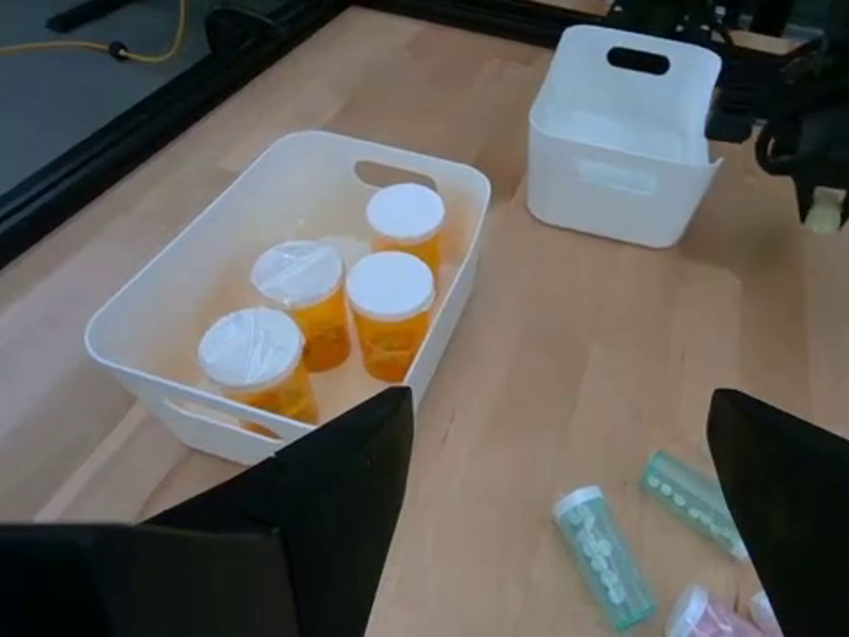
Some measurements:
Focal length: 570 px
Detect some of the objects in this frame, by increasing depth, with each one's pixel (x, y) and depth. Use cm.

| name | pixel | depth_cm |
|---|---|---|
| orange pill bottle | [253, 356] | 25.7 |
| orange pill bottle | [301, 278] | 29.2 |
| orange pill bottle | [391, 294] | 29.2 |
| orange pill bottle | [409, 218] | 33.0 |
| white plastic bin | [306, 184] | 37.5 |
| white plastic bin | [618, 142] | 54.2 |

